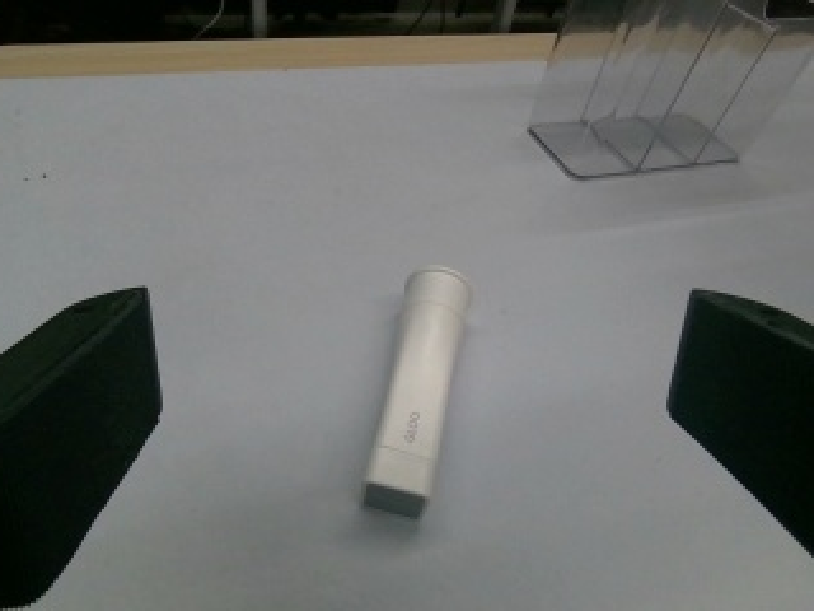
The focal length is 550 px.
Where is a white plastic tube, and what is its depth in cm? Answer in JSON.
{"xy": [418, 383], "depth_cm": 17.7}
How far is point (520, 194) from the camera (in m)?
0.29
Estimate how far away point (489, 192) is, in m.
0.29
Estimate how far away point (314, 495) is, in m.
0.17
